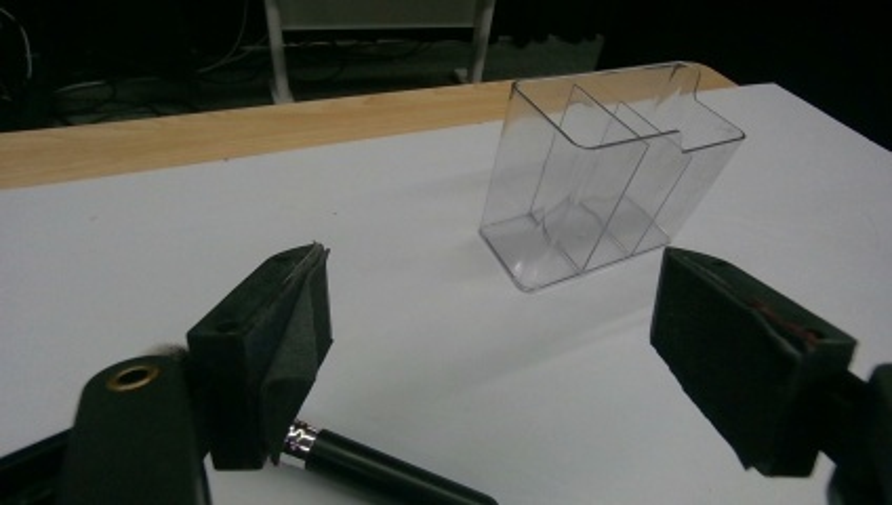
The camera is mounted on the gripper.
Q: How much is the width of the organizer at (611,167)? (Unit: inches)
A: 6 inches
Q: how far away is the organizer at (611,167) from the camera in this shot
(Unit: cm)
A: 21 centimetres
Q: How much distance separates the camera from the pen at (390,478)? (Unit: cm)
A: 18 centimetres
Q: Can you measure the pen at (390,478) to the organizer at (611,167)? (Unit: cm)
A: 16 centimetres
